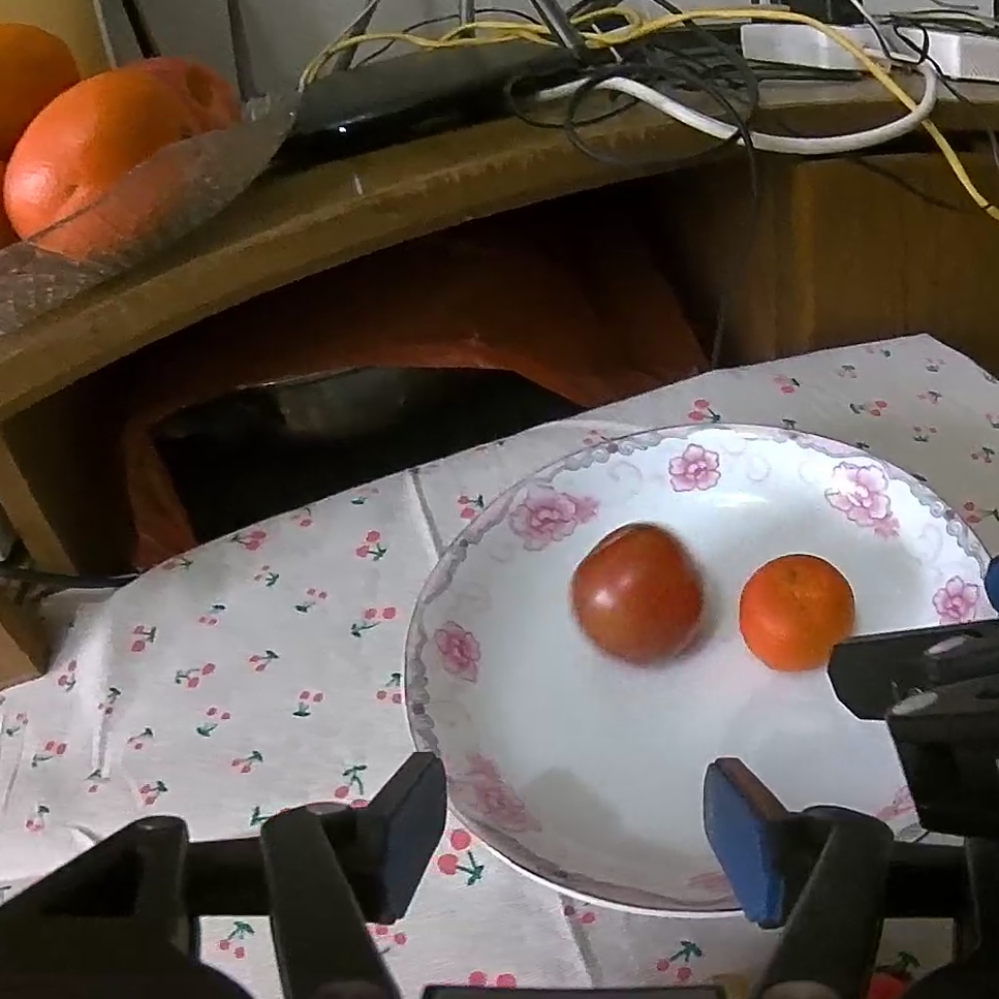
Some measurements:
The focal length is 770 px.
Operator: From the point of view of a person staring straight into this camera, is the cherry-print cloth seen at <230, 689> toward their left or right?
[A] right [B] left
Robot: [A] right
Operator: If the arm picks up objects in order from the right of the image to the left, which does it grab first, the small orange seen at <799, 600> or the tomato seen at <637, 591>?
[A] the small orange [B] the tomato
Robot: [A] the small orange
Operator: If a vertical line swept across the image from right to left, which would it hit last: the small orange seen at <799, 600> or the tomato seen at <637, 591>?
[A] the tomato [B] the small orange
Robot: [A] the tomato
